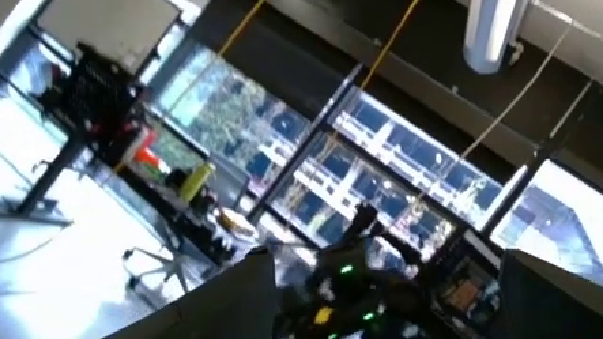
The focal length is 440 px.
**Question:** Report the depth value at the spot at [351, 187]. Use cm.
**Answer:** 361.4 cm

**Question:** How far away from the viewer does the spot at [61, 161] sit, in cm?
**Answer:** 300.7 cm

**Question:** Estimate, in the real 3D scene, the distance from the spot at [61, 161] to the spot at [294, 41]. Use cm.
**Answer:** 201.6 cm

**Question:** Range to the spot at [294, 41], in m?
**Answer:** 3.872 m

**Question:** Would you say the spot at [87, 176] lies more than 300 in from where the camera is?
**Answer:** no

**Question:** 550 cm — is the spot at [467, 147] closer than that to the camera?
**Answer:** yes

